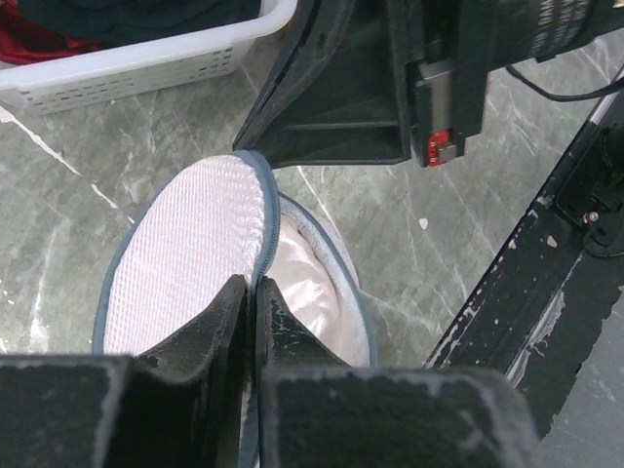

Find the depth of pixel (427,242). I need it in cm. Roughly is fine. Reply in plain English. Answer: Depth: 40 centimetres.
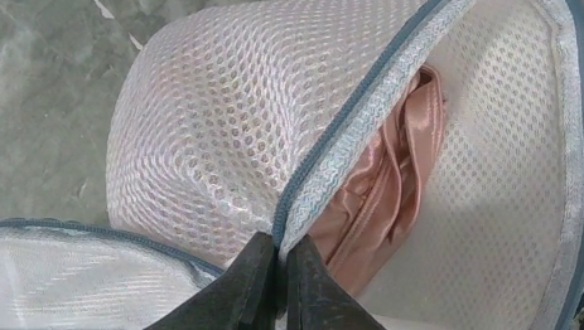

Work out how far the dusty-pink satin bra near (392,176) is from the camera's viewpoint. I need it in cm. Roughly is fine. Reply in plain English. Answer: 25 centimetres or so.
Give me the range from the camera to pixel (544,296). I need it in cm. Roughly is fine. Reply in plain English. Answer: I'd say 21 centimetres.
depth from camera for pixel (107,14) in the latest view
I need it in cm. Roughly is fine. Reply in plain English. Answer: I'd say 28 centimetres.
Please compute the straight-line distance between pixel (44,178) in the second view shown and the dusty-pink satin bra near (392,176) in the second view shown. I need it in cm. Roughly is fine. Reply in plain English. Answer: 17 centimetres
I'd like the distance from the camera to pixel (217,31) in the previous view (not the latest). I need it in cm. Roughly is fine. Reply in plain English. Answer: About 29 centimetres.
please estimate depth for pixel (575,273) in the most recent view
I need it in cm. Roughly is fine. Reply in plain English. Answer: Close to 20 centimetres.
